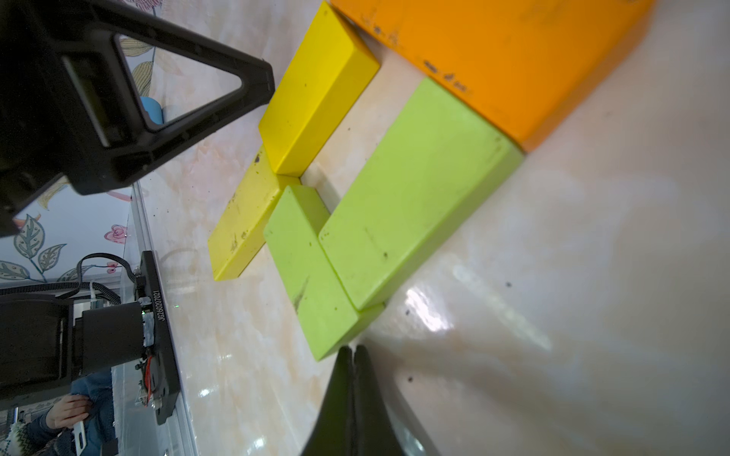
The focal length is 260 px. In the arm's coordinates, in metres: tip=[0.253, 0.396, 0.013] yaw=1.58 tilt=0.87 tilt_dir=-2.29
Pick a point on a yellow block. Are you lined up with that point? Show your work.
Yellow block: at (333, 67)
Where the gripper would land if lowered straight down: (365, 362)
Gap right in the picture ≈ 0.000 m
Gap up in the picture ≈ 0.101 m
Picture right, in the arm's axes = (cos(yaw), sin(yaw)) = (cos(1.58), sin(1.58)) = (-0.009, 1.000)
Picture up, in the arm's axes = (-sin(yaw), cos(yaw)) = (-1.000, -0.009)
Move = gap right × picture right + gap up × picture up = 0.000 × (-0.009, 1.000) + 0.101 × (-1.000, -0.009) = (-0.101, -0.001) m
New position = tip + move = (0.253, 0.396) + (-0.101, -0.001) = (0.152, 0.395) m
Distance to move = √((-0.101)² + (-0.001)²) = 0.101 m
Lined up (within 0.02 m)? 0.101 ≥ 0.02, so no
